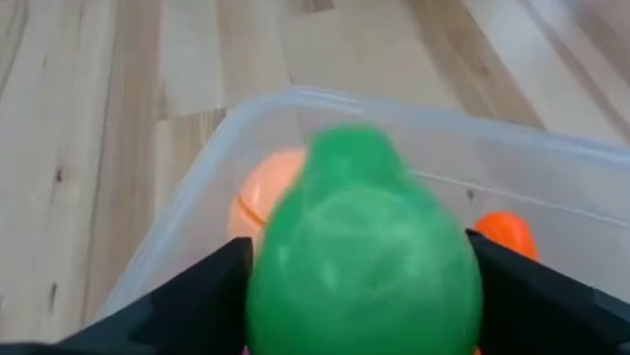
Pixel (14, 105) farther than pixel (604, 183) by?
Answer: 3.4 inches
Pixel (373, 34) farther than pixel (487, 258) by?
Answer: 8.8 inches
Pixel (96, 289) farther than pixel (344, 225) by?
Answer: 5.7 inches
